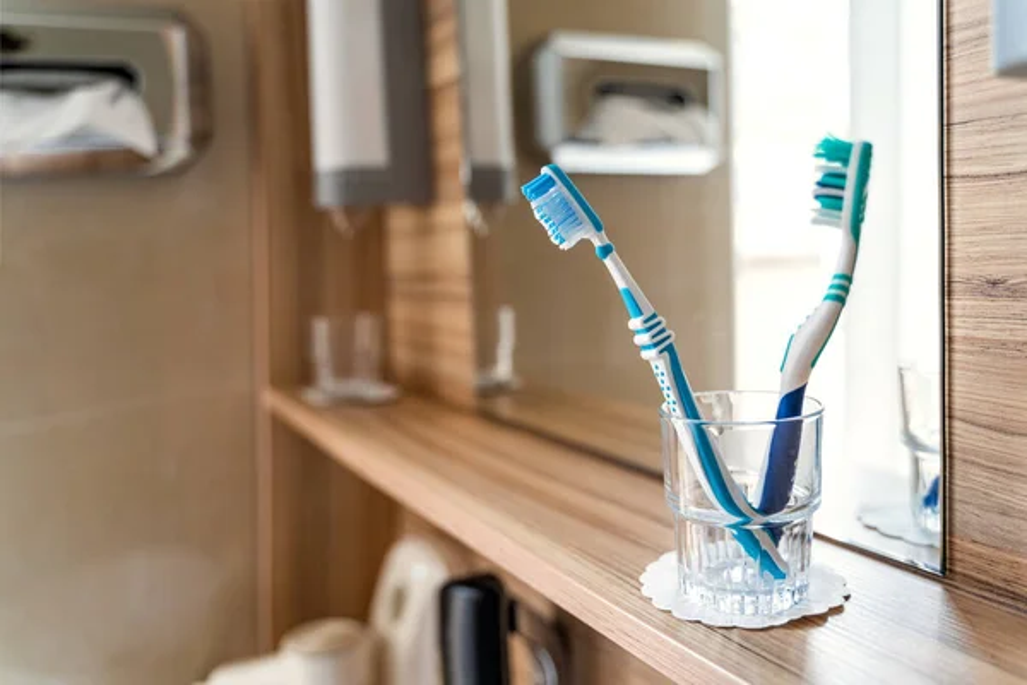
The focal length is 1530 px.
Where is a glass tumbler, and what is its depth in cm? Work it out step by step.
Position in the image: (724, 533)
Edges: (740, 393), (747, 615)
Size in the image = sqrt((747 - 740)^2 + (615 - 393)^2) = 222 px
Actual size ≈ 9.1 cm
Distance = focal length * actual size / size in the image = 1530 * 9.1 / 222 = 62.7 cm
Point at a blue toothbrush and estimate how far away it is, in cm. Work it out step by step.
Position in the image: (658, 353)
Edges: (545, 168), (781, 576)
Size in the image = sqrt((781 - 545)^2 + (576 - 168)^2) = 471 px
Actual size ≈ 19.3 cm
Distance = focal length * actual size / size in the image = 1530 * 19.3 / 471 = 62.7 cm
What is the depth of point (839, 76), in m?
0.716
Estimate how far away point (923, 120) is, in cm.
65.7
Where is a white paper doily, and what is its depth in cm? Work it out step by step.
Position in the image: (707, 615)
Edges: (642, 593), (848, 598)
Size in the image = sqrt((848 - 642)^2 + (598 - 593)^2) = 206 px
Actual size ≈ 8.6 cm
Distance = focal length * actual size / size in the image = 1530 * 8.6 / 206 = 63.9 cm
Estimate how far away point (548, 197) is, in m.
0.636
